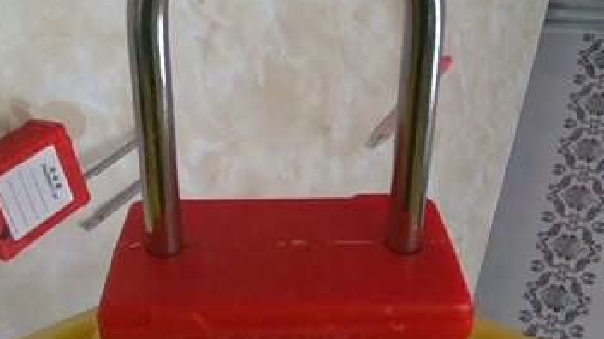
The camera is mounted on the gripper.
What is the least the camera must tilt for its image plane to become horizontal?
56 deg

